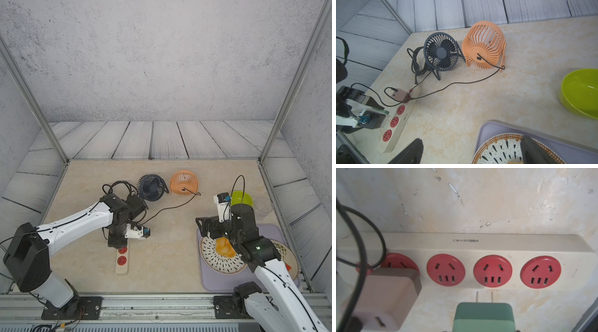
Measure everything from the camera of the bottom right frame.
Q1. Could you tell me how far apart pixel x=553, y=204 and the green plug adapter at pixel x=482, y=315 really are? No need to be exact.
A1. The direct distance between pixel x=553, y=204 and the green plug adapter at pixel x=482, y=315 works out to 11 centimetres.

Q2. Pixel x=553, y=204 nearer to the lens than the green plug adapter at pixel x=482, y=315? True or false?
A2. False.

Q3. distance camera the pinkish-brown square adapter at pixel x=384, y=297
No need to be exact.
A3. The z-distance from the camera to the pinkish-brown square adapter at pixel x=384, y=297 is 11 centimetres.

